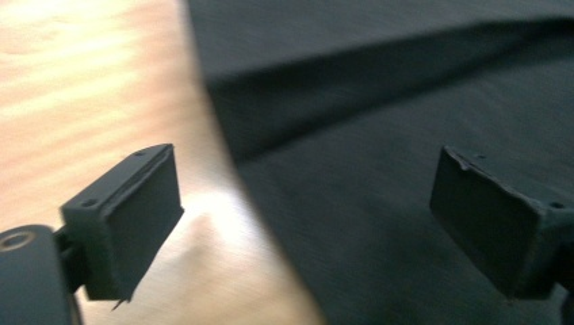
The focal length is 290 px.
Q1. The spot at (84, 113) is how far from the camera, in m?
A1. Its depth is about 0.141 meters.

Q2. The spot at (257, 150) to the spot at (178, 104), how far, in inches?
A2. My estimate is 1.9 inches.

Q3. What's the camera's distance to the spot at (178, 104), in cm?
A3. 14.7 centimeters.

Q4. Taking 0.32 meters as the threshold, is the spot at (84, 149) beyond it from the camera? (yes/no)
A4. No.

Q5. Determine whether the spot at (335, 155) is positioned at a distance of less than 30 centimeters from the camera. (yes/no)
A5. Yes.

